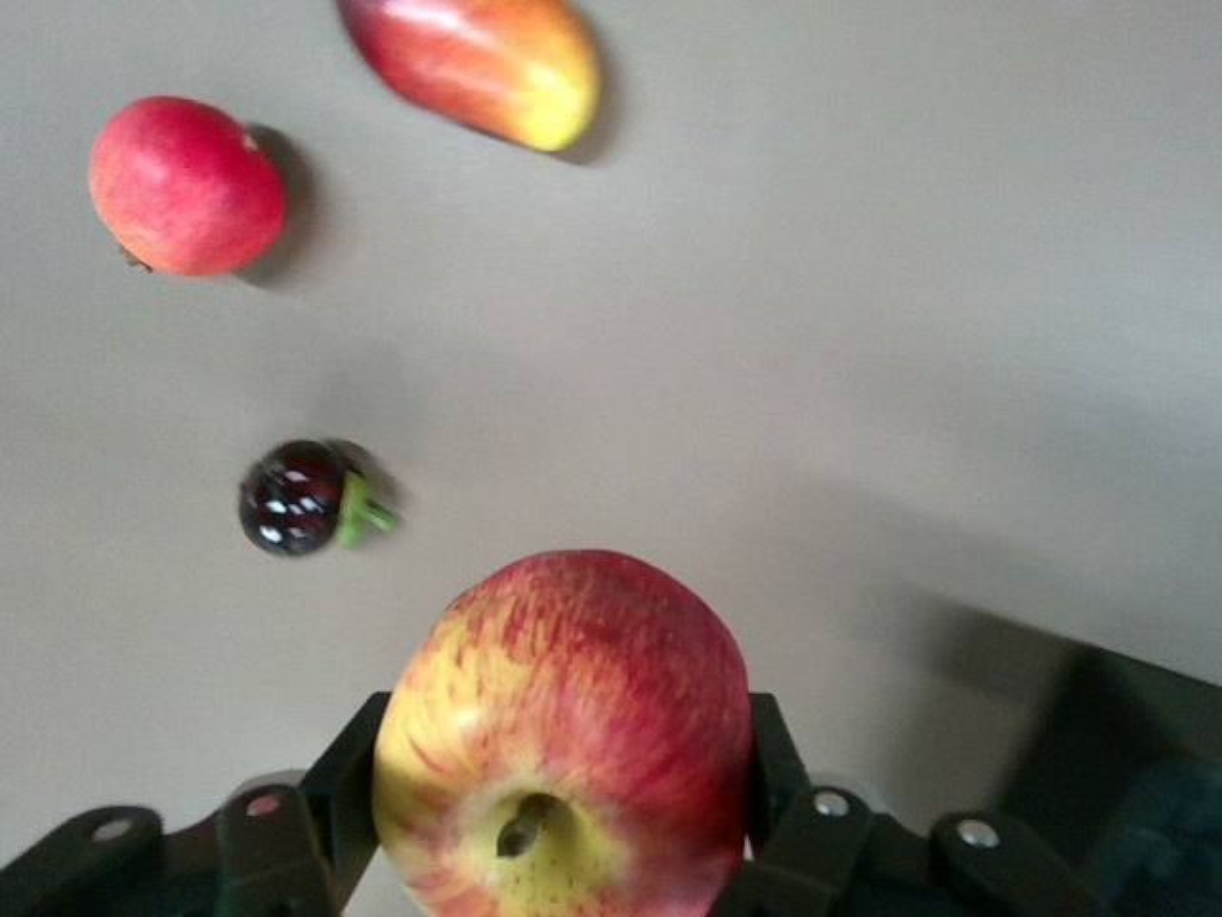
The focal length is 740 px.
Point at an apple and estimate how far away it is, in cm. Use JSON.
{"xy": [562, 749], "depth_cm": 12.1}
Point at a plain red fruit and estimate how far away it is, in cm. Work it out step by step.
Location: (184, 186)
Opposite edges: (114, 233), (252, 139)
Apparent span = √((252 − 114)² + (233 − 139)²) = 167 px
True span ≈ 7.5 cm
Depth = focal length × true span / apparent span = 740 × 7.5 / 167 = 33.2 cm
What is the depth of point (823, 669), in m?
0.38
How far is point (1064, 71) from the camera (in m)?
0.29
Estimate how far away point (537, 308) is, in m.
0.36
